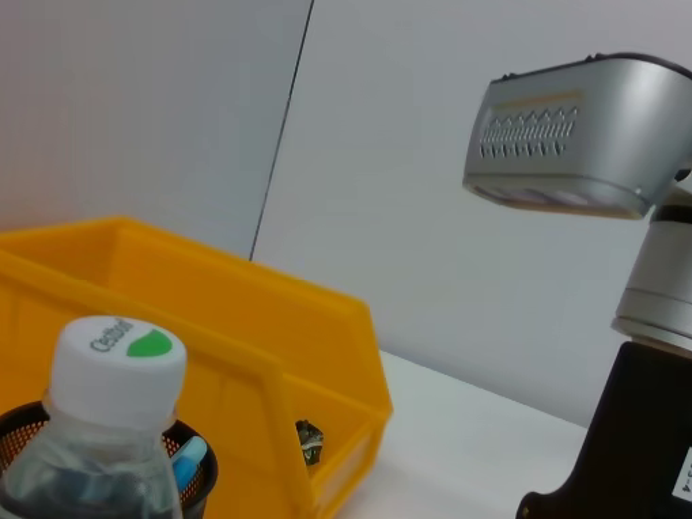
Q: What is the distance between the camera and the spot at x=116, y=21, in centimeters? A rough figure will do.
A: 54 centimeters
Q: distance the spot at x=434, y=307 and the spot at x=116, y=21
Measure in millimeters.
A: 430 millimeters
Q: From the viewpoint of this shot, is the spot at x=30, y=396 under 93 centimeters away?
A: yes
